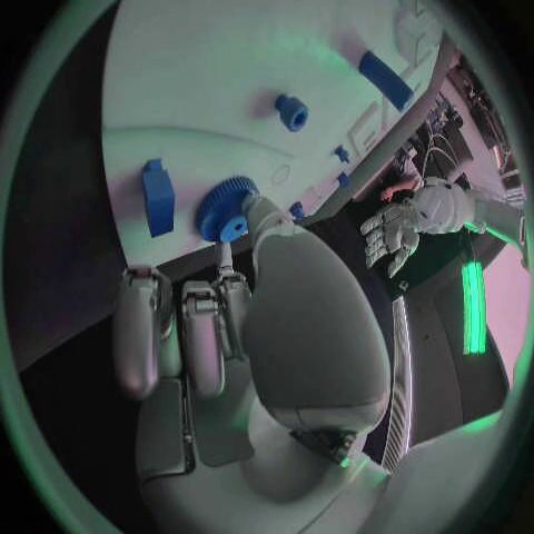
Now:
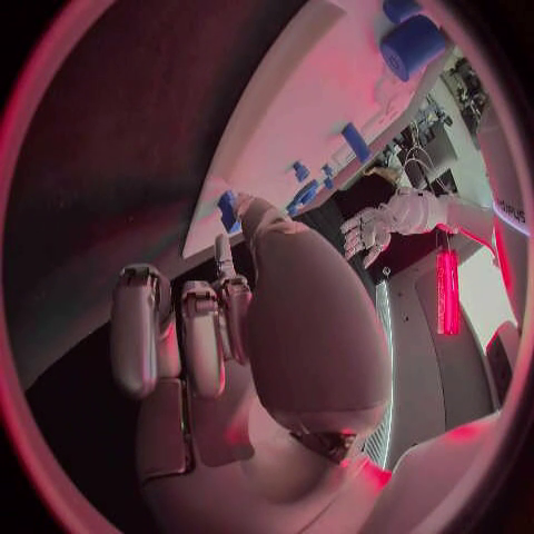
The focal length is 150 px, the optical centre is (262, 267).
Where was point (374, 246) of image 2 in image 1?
[401, 249]
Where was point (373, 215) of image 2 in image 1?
[397, 212]
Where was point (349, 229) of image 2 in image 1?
[371, 230]
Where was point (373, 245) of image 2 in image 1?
[399, 248]
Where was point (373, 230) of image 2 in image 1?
[398, 230]
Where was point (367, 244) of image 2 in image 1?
[392, 247]
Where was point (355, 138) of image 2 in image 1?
[374, 66]
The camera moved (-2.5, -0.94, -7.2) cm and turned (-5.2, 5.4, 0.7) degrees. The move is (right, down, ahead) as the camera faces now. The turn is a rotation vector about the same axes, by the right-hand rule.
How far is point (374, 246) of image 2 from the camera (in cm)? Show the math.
Same point in image 1: (401, 249)
Lens distortion: too large to triangulate
Depth ~ 35.6 cm
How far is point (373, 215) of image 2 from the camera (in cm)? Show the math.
Same point in image 1: (397, 212)
Lens distortion: too large to triangulate
Depth ~ 36.1 cm
